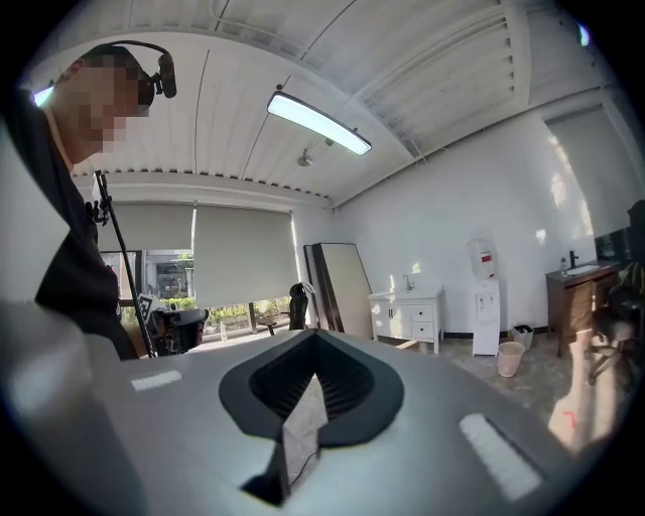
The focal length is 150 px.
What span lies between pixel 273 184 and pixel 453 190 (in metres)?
2.919

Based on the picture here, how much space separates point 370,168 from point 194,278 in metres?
3.378

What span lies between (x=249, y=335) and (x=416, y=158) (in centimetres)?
384.7

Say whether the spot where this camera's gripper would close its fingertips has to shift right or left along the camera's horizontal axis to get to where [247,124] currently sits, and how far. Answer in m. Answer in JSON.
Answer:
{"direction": "left", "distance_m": 0.795}

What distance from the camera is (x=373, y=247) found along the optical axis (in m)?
2.808

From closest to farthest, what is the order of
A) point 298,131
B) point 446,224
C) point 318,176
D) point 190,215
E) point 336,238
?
point 298,131, point 446,224, point 190,215, point 318,176, point 336,238

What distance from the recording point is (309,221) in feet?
10.101

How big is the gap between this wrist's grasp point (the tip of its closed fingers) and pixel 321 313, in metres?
2.634

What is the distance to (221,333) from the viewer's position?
6.159 feet

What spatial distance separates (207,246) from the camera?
2028 millimetres

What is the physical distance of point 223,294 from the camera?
2.034 metres

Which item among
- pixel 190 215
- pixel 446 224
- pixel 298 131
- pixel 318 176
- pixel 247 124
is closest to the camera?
pixel 247 124

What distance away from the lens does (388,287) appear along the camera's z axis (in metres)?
2.563

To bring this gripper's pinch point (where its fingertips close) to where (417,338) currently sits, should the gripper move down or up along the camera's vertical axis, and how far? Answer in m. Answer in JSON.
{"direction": "down", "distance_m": 1.044}

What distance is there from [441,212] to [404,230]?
0.651 meters

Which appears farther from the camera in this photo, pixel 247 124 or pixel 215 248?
pixel 215 248

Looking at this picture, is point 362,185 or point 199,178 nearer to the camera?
point 199,178

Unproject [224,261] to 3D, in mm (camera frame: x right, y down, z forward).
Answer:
(-1477, 73, 2141)

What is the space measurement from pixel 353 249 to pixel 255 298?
2066 mm

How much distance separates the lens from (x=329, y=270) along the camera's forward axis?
8.196 feet

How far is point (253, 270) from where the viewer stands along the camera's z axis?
239.1 centimetres

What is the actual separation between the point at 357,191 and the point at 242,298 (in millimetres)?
2841

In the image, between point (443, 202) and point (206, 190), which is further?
point (206, 190)

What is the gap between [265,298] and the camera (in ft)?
7.896

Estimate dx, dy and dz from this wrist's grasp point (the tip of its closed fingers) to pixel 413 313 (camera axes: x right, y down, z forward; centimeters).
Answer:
(127.3, 71.0, 165.4)

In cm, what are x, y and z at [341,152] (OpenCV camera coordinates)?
(33.0, -154.7, 197.6)

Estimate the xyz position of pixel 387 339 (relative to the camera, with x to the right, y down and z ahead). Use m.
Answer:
(1.112, 1.336, 2.157)
